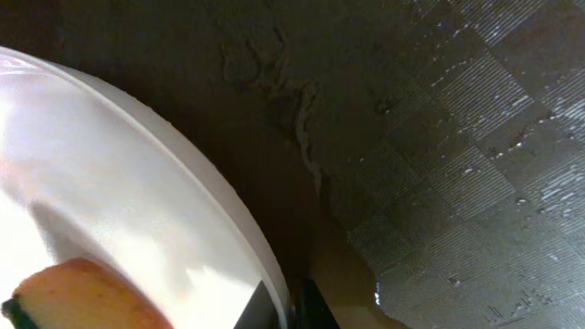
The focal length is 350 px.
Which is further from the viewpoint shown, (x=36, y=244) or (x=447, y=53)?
(x=36, y=244)

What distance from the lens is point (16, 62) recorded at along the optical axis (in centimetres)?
10.3

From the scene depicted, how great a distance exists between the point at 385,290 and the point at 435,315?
1.3 centimetres

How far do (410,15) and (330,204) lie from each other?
4.7 cm

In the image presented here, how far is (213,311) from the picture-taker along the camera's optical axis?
0.374 ft

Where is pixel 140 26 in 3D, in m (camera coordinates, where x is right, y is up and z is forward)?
(-0.041, 0.038, 0.095)

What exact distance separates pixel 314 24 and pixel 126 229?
0.088 metres

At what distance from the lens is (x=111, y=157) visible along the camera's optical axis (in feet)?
0.340

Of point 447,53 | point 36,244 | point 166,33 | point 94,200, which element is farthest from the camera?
point 36,244

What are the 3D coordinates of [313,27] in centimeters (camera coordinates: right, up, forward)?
(0.5, 3.0, 7.8)

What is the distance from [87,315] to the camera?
0.120m

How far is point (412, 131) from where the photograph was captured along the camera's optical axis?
7.7cm

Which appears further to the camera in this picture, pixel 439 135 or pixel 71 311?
pixel 71 311

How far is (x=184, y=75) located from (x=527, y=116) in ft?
0.264

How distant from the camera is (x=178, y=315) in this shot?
12.2 centimetres

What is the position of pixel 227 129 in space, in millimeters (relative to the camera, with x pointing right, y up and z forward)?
(-17, 9, 95)

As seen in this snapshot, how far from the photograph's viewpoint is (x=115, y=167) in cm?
10.5

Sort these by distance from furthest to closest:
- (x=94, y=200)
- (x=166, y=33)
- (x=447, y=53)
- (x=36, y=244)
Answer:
(x=36, y=244)
(x=94, y=200)
(x=166, y=33)
(x=447, y=53)

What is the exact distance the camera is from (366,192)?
85mm

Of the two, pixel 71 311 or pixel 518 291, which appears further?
pixel 71 311

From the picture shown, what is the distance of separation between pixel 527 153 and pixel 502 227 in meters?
0.017

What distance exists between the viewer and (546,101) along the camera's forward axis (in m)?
0.066

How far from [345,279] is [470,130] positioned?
1.96 inches
